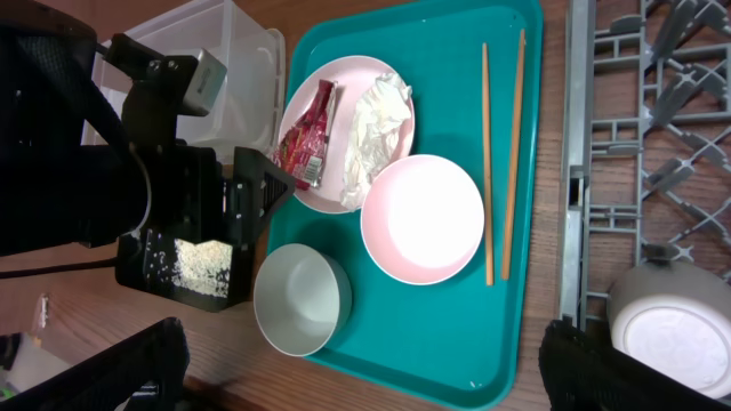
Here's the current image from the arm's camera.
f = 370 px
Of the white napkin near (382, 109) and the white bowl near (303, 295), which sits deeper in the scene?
I'd go with the white bowl.

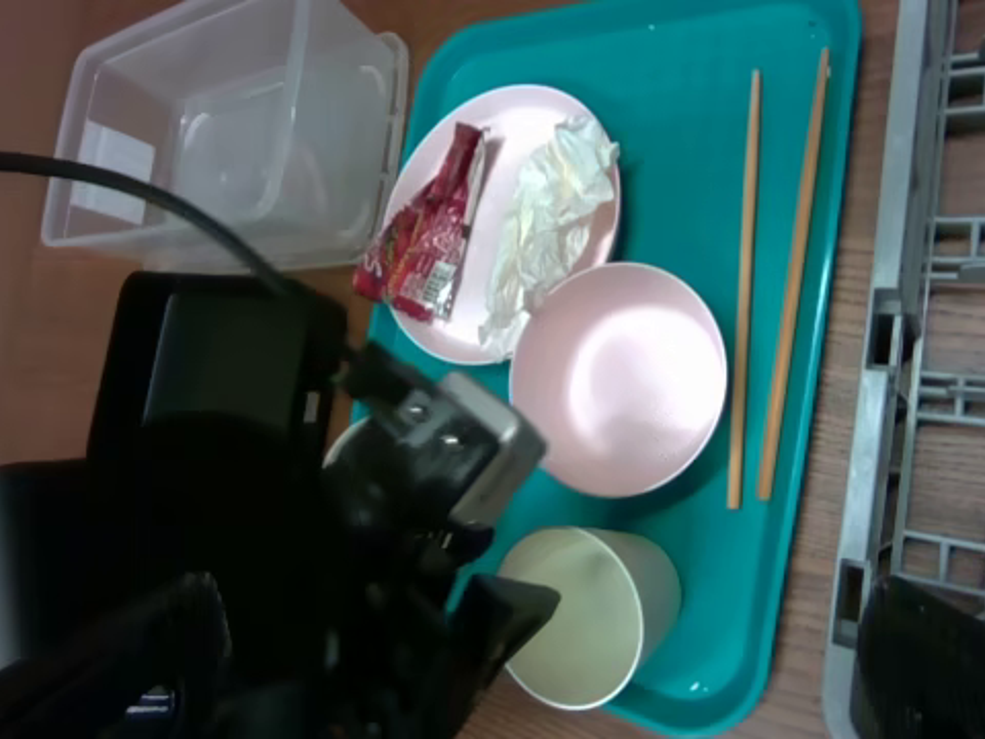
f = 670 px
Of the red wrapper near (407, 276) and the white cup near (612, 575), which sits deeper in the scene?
I'd go with the red wrapper.

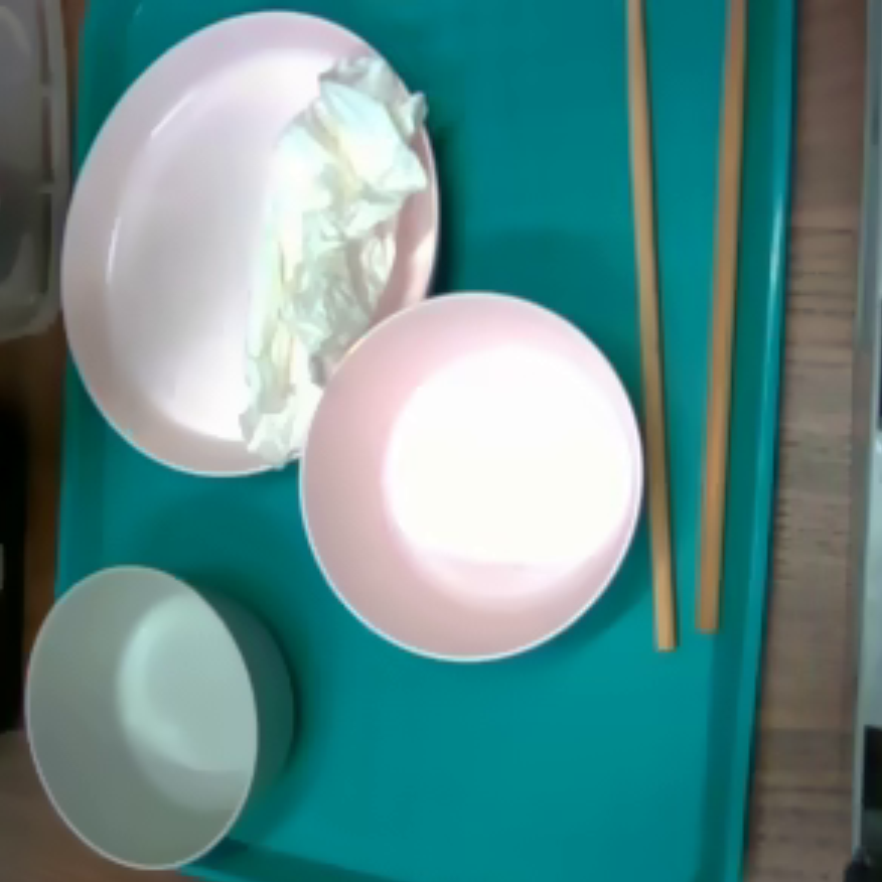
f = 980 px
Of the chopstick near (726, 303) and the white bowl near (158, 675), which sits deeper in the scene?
I'd go with the white bowl.

